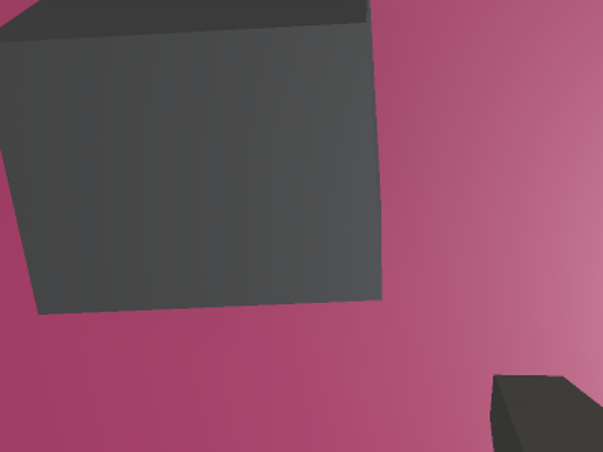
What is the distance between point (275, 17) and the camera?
0.15m

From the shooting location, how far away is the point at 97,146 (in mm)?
157

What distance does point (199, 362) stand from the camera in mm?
226

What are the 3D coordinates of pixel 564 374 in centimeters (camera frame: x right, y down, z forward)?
(6.2, 3.5, 22.0)

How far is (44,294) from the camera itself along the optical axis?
17.0 cm

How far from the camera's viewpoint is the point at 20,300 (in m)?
0.22

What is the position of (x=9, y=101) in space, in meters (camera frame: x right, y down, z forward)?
(-0.047, -0.020, 0.154)

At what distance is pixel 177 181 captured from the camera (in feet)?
0.52

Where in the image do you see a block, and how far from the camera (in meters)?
(192, 142), 0.155 meters

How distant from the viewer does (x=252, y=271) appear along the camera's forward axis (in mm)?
165

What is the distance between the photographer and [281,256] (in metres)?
0.16
